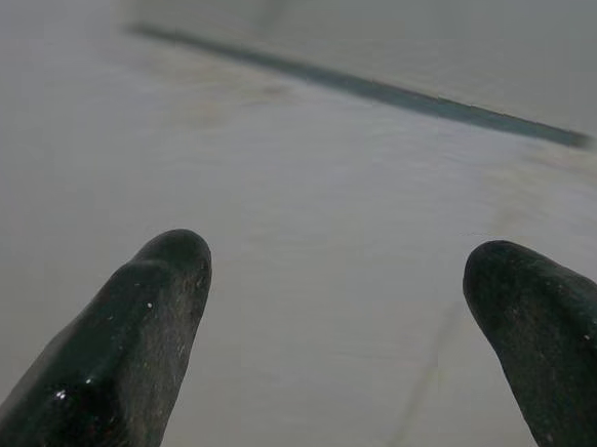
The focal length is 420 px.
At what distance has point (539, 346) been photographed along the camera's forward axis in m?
0.07

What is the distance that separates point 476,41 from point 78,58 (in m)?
0.23

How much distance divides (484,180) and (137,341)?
26.0 cm

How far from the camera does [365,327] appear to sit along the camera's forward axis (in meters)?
0.34

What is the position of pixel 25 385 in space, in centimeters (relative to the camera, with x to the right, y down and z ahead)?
(-3.7, 2.2, 5.7)

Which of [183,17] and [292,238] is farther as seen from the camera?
[292,238]

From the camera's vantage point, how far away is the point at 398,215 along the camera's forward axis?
28.8cm

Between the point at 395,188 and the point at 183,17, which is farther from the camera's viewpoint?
the point at 395,188

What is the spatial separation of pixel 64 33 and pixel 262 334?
253mm

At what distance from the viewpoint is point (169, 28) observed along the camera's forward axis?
9.04 inches

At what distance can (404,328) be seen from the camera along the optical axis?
343 mm

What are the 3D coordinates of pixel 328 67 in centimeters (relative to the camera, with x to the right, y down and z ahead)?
(1.8, -9.1, 23.7)

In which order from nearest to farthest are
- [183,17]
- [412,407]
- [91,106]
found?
[183,17], [91,106], [412,407]

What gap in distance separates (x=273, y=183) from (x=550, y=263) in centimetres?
21.2

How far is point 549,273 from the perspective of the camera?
7.6 centimetres

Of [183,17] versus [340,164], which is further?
[340,164]

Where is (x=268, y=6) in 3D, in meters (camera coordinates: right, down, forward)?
(-0.016, -0.117, 0.222)

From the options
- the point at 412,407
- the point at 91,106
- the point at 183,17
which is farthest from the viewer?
the point at 412,407

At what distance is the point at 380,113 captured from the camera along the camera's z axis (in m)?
0.25

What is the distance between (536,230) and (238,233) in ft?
0.70

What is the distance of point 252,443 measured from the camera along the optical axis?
431mm

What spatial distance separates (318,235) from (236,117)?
0.330 ft

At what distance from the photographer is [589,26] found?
220mm
